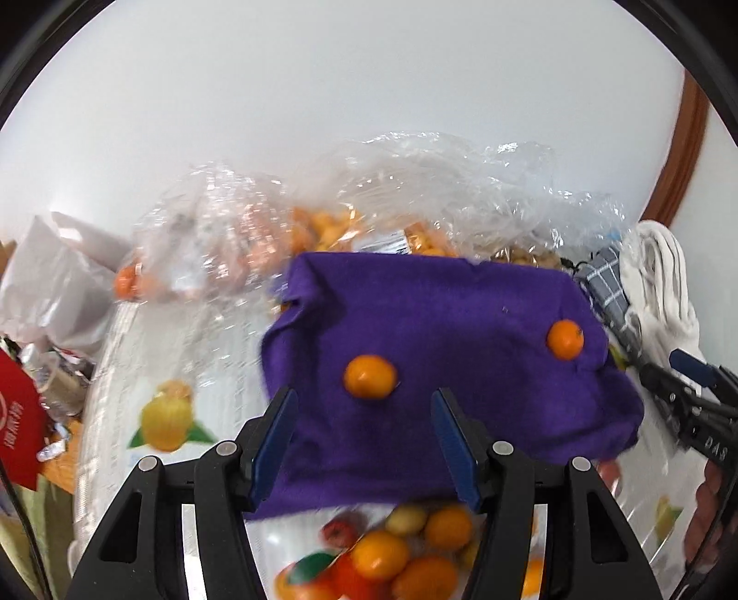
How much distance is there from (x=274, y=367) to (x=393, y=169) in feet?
0.78

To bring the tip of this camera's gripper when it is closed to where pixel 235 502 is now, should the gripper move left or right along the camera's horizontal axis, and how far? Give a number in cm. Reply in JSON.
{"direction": "left", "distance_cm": 3.3}

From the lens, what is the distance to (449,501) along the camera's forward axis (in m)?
0.15

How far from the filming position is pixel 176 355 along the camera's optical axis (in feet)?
0.71

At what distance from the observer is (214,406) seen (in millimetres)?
196

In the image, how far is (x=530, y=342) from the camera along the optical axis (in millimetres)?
255

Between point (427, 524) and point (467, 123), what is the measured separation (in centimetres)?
40.3

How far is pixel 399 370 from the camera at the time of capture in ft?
0.75

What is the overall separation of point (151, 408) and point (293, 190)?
0.27 metres

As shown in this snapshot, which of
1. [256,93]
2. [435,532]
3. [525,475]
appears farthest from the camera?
[256,93]

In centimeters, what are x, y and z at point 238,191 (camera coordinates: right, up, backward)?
(-12.0, 12.4, -23.2)

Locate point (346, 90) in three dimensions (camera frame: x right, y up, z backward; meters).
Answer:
(-0.020, 0.253, -0.235)

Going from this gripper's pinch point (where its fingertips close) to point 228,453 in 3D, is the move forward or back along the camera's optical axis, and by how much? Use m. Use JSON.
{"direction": "back", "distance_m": 0.061}

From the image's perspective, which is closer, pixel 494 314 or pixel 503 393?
pixel 503 393

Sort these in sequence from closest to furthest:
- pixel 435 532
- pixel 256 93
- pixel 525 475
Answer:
pixel 525 475 < pixel 435 532 < pixel 256 93

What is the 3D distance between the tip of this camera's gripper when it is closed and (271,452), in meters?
0.06

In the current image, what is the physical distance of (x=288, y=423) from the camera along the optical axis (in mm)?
96

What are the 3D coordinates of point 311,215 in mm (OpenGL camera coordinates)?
(-56, 110, -279)

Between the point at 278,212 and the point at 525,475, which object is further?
the point at 278,212

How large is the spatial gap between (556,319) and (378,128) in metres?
0.30

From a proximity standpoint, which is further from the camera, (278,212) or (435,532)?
(278,212)

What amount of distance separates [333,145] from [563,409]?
1.204ft

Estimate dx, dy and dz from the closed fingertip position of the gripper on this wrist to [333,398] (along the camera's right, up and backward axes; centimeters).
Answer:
(-2.3, -2.3, -7.5)

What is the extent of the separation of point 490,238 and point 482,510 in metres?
0.29

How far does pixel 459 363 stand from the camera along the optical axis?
0.24 m

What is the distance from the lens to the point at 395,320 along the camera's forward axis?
26.0 centimetres

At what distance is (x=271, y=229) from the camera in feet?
0.82
